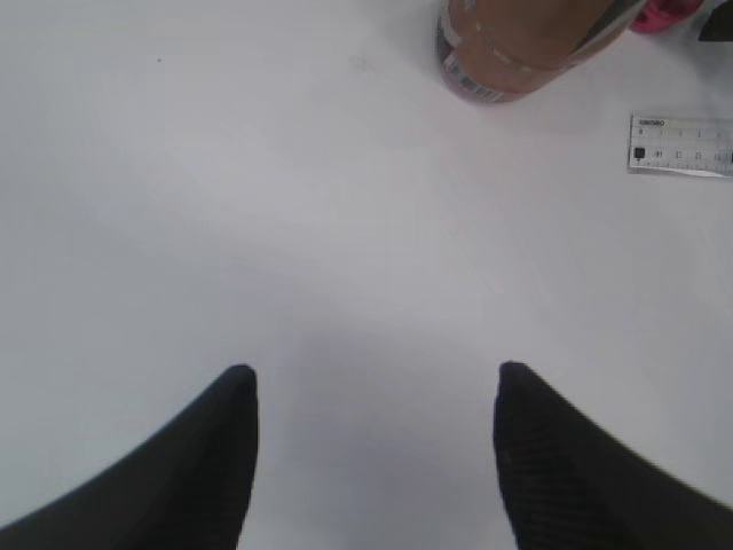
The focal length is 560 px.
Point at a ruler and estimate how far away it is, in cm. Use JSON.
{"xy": [665, 143], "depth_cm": 28.5}
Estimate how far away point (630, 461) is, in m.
0.082
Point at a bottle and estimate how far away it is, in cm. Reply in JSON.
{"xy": [502, 48], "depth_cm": 20.7}
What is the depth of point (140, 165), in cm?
25.1
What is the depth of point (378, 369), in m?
0.269
